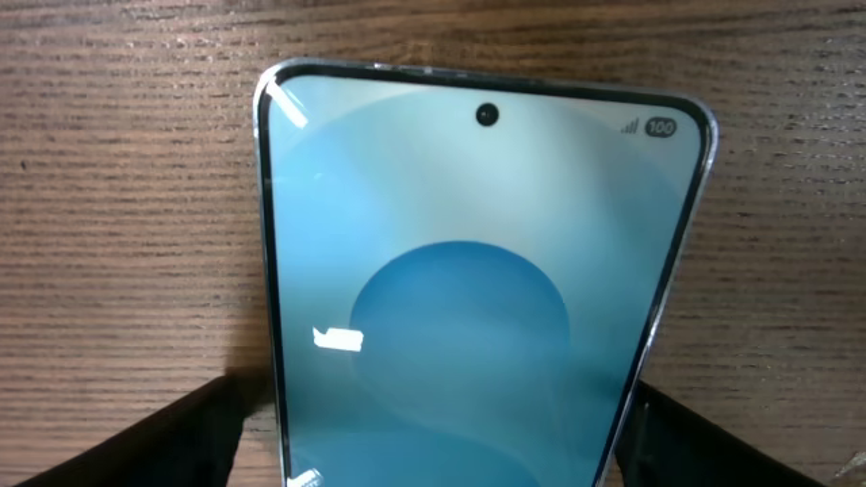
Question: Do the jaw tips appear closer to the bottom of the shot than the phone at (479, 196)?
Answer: yes

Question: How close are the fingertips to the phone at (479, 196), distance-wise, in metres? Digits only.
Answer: 0.048

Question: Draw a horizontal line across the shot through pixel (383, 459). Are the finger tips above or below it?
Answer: above

